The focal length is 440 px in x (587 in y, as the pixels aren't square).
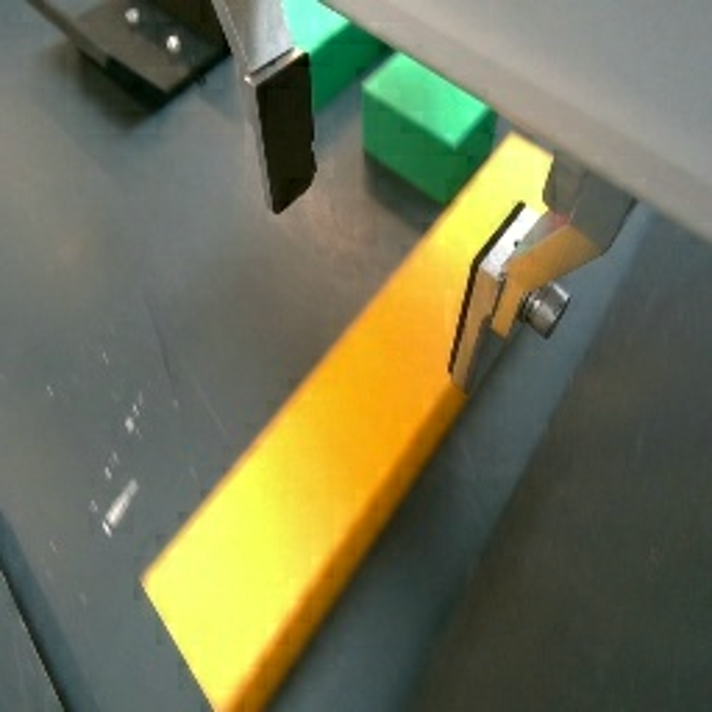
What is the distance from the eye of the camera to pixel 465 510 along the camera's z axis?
0.165 metres

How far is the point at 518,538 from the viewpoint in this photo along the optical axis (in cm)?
14.2

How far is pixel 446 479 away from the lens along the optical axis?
170 mm

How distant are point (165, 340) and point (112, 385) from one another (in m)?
0.027

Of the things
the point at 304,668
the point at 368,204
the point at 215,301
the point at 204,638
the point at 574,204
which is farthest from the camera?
the point at 368,204

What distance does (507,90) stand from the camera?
0.065 metres

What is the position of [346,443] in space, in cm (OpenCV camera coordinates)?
(-0.1, 2.1, 13.9)

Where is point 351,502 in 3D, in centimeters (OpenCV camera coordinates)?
(0.1, 3.3, 13.1)

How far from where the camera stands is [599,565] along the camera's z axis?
4.65 inches

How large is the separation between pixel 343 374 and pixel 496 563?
0.069 metres

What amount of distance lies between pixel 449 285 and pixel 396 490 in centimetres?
6.1

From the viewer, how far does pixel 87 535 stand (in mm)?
168

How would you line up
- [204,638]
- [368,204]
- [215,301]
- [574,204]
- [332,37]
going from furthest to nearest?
[332,37] → [368,204] → [215,301] → [204,638] → [574,204]

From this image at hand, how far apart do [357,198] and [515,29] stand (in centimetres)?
18.2

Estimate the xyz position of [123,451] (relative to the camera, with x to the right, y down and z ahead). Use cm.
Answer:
(-9.5, 3.1, 18.2)

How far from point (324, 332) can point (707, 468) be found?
0.466 feet

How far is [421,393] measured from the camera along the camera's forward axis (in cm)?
14.5

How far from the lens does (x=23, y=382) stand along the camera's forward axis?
0.655ft

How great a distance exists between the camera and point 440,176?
223mm

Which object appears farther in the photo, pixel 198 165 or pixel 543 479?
pixel 198 165

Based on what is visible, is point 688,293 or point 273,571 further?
point 688,293

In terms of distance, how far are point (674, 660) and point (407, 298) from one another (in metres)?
0.106

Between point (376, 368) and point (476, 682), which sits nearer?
point (476, 682)
